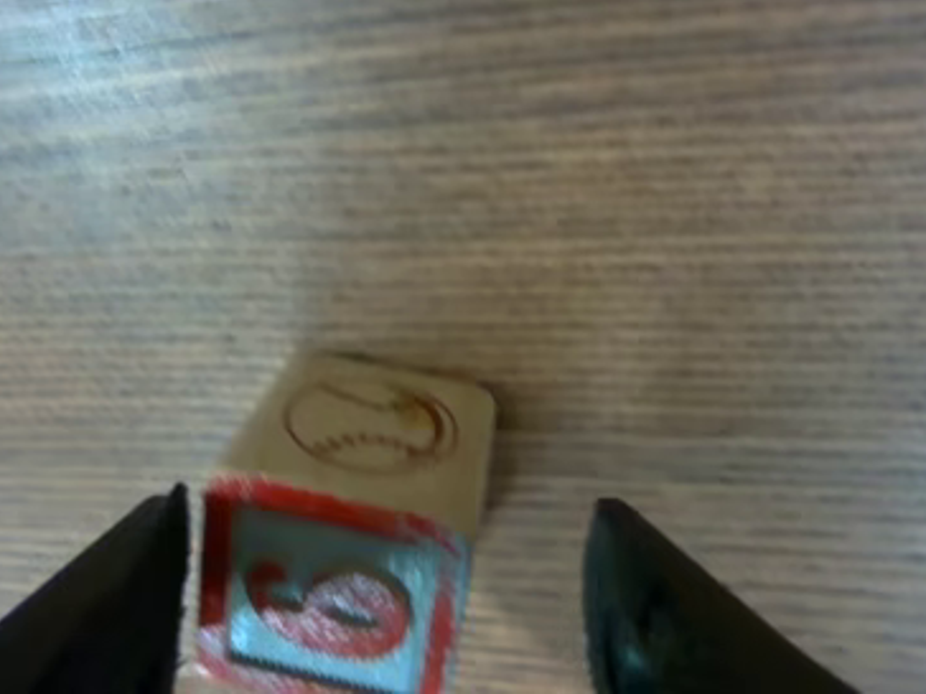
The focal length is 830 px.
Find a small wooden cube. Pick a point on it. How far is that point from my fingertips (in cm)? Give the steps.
Where the fingertips would meet: at (385, 536), depth ~ 9.5 cm
Small wooden cube: at (347, 489), depth ~ 8.9 cm
Ahead = object depth - fingertip depth = 8.9 - 9.5 = -0.6 cm
Right of the fingertips ~ -0.4 cm
Down from the fingertips ~ -0.7 cm
Total distance = sqrt(ahead**2 + right**2 + down**2) = sqrt((-0.6)**2 + (-0.4)**2 + (-0.7)**2) = 1.0 cm
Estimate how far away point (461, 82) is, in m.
0.102
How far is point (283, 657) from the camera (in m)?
0.093
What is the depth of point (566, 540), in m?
0.117
